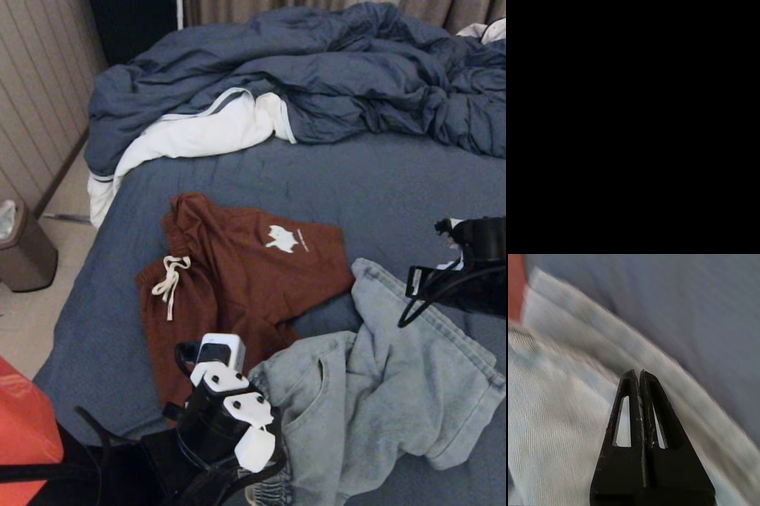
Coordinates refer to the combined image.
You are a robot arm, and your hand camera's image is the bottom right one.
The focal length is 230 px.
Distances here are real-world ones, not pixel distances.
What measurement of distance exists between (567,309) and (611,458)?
0.358 ft

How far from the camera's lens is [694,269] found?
153mm

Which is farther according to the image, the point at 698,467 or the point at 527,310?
the point at 527,310

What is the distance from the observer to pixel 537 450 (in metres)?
0.14

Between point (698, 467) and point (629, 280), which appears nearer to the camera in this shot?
point (698, 467)

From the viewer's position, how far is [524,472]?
0.449 feet

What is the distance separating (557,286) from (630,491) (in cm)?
13.4

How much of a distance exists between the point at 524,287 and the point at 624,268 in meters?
0.07

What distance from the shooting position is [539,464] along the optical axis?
0.14 m

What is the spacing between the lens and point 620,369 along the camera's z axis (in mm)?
150

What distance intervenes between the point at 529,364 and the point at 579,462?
0.07 m

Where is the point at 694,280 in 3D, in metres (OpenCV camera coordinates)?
(0.040, -0.067, 0.154)

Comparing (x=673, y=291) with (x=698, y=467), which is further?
(x=673, y=291)

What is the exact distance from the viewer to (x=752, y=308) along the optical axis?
0.15 meters

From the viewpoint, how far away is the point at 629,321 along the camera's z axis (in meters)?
0.16

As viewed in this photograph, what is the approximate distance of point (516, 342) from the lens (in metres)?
0.13

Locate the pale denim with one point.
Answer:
(543, 422)

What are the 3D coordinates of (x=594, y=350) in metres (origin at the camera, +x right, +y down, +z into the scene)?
(-0.026, -0.020, 0.149)
